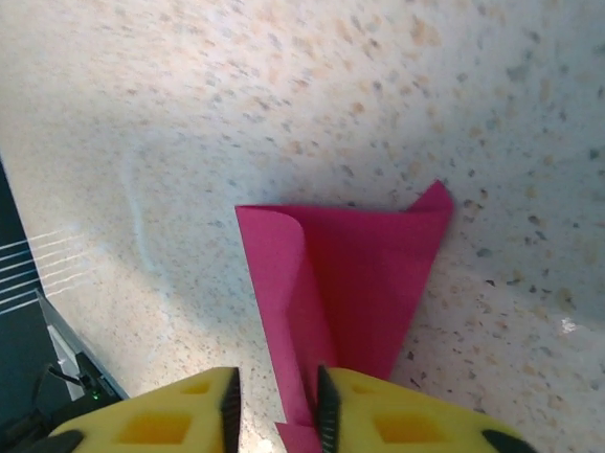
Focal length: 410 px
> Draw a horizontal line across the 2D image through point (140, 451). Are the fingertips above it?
Yes.
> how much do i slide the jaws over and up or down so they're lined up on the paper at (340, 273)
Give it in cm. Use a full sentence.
In its own frame, the gripper should go toward the paper at (340, 273) by 2.1 centimetres to the right and 0.0 centimetres up.
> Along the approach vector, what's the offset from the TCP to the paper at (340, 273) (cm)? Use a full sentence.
The remaining forward travel before the fingers are even with the paper at (340, 273) is 4.9 centimetres.
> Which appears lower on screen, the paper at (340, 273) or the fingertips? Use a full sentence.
The fingertips are lower in the image.
